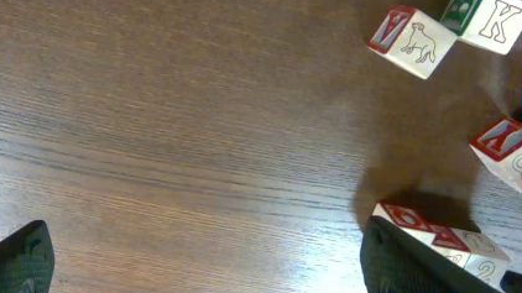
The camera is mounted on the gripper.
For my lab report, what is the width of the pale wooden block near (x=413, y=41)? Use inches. 1.5 in
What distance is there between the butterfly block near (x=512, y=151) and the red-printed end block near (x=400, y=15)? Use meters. 0.113 m
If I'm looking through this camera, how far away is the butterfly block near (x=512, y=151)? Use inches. 9.7 in
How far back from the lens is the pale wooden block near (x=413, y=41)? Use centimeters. 22.2 cm
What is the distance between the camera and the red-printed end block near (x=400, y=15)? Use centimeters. 23.0 cm
